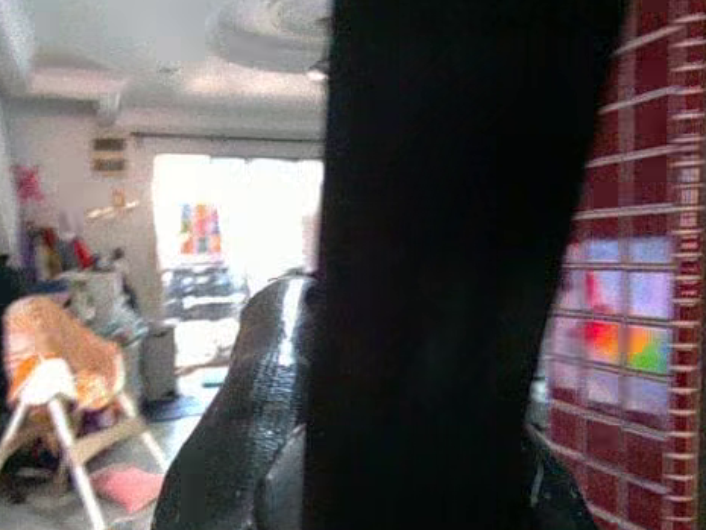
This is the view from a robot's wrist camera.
Give the depth of the surface at column 683, row 307 relative to the camera. Measure in cm. Tell me briefly. Somewhere near 58.9 cm.
What's the distance between the surface at column 544, row 204 and the surface at column 682, row 488 (cm)? Tell me briefly. Around 62.8 cm.
Find the depth of the surface at column 665, row 462. Measure in cm. Answer in a sentence. I'd estimate 58.7 cm.
How far back from the lens is the surface at column 369, row 509 (cm)? Tell me briefly. Somewhere near 5.8 cm.
The surface at column 544, row 204: less than 3 cm from camera? True or false? false
Determine the additional camera distance of the surface at column 682, row 488 over the surface at column 409, row 391. Measure in cm. Tell me briefly. About 51.8 cm.
What's the camera depth reading for the surface at column 573, row 204 (cm)? Answer in a sentence. It's about 5.5 cm away.
how far between the surface at column 665, row 462 and the surface at column 409, row 391
Measure in cm. Tell me briefly. Around 62.8 cm.
